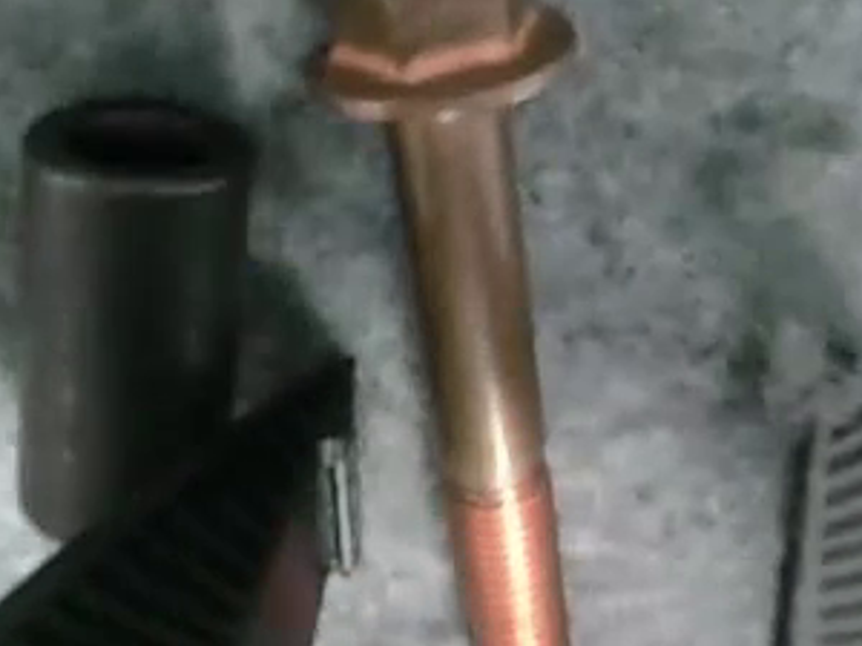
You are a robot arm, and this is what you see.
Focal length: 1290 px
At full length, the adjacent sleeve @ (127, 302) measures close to 3.3 centimeters.
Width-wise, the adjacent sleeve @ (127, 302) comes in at 1.7 centimeters.
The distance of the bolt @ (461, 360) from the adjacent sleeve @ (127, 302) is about 2.9 centimeters.
